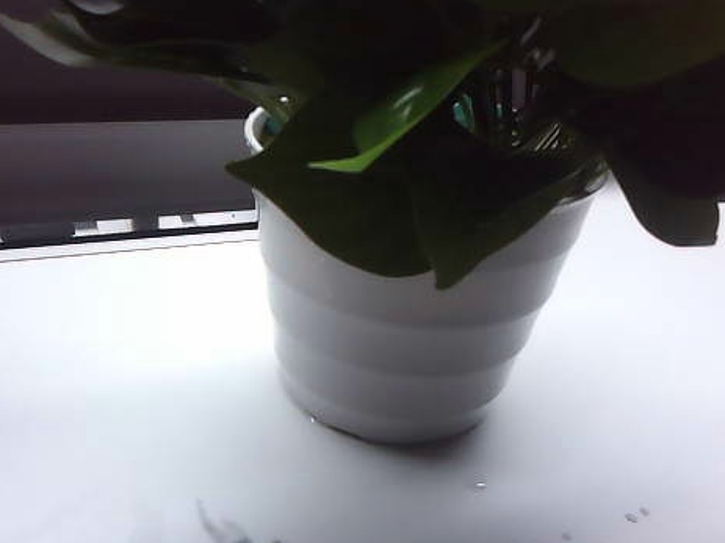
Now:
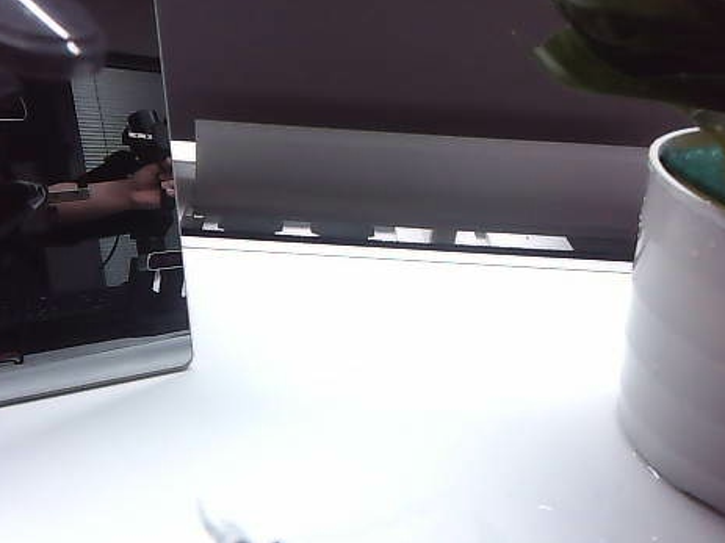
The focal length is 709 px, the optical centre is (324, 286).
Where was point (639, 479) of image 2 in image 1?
[301, 426]
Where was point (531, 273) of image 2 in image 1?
[214, 249]
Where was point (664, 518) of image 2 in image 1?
[317, 457]
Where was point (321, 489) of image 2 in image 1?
out of view
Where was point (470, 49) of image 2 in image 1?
hidden
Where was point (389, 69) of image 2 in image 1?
[39, 58]
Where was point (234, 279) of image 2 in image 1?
out of view
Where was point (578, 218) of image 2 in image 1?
hidden
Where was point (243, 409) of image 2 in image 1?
out of view
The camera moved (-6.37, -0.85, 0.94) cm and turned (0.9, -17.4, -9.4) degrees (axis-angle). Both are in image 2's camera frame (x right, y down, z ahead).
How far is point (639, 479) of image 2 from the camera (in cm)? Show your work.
Match in image 1: (301, 426)
Lens distortion: small
Corrected for the turn = (301, 426) rotated by (-0.9, 17.4, 9.4) degrees = (496, 455)
Shift in x = 496 - 639 = -143 px
Pixels from centre = 496 - 324 = 172 px
Depth = (focal length * move right - pixels from centre * move ahead) / shift = (709 * (-6.37) - 172 * 0.94) / (-143) = (-4516.33 - 161.68) / (-143) = -4678.01 / (-143) = 32.7 cm
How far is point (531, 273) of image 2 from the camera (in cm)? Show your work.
Match in image 1: (214, 249)
Lens distortion: small
Corrected for the turn = (214, 249) rotated by (-0.9, 17.4, 9.4) degrees = (437, 260)
Shift in x = 437 - 531 = -94 px
Pixels from centre = 437 - 324 = 113 px
Depth = (focal length * move right - pixels from centre * move ahead) / shift = (709 * (-6.37) - 113 * 0.94) / (-94) = (-4516.33 - 106.22) / (-94) = -4622.55 / (-94) = 49.2 cm
